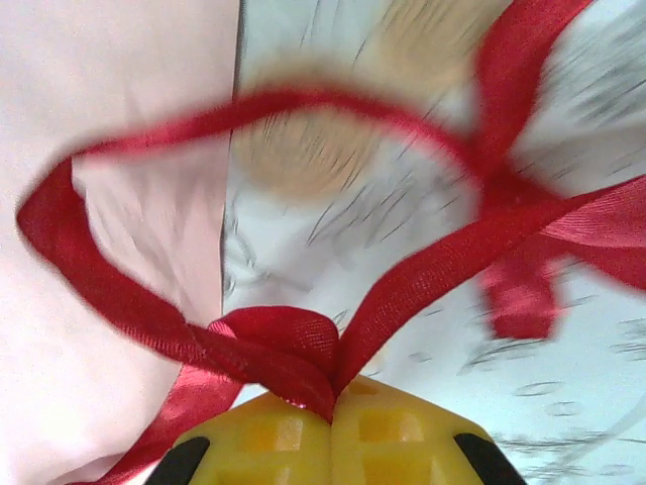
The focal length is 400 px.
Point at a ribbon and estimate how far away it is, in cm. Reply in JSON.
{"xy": [288, 349], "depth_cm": 9.5}
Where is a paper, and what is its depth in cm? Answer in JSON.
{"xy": [561, 401], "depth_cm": 12.1}
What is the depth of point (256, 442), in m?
0.07
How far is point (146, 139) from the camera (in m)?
0.11
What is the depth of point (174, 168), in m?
0.11
